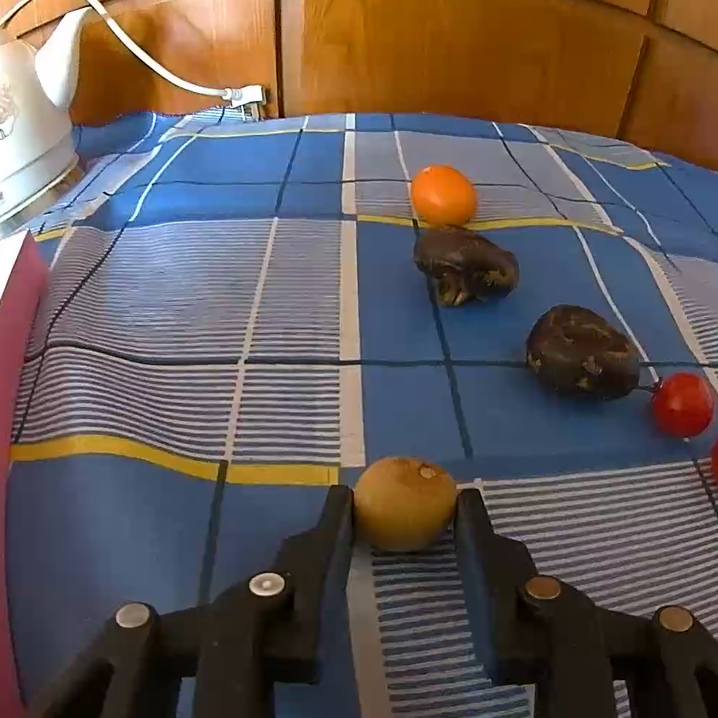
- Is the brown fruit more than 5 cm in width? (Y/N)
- N
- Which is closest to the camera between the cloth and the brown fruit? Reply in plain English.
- Of the cloth and the brown fruit, the shallower in depth is the brown fruit.
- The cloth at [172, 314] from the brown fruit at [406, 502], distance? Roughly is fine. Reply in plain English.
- The direct distance between the cloth and the brown fruit works out to 13 cm.
